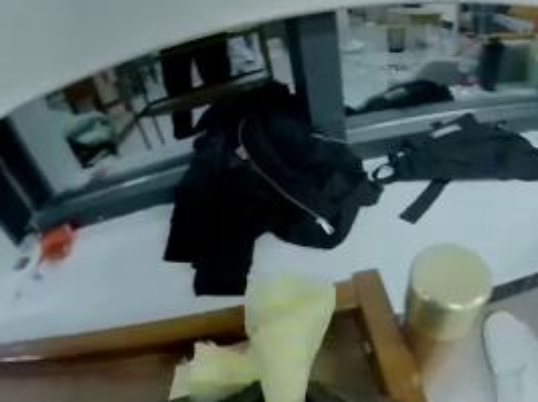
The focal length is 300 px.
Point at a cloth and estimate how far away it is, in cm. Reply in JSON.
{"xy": [259, 174], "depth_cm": 57.9}
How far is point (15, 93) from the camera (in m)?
0.45
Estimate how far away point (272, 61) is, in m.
1.24
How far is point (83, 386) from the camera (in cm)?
12.7
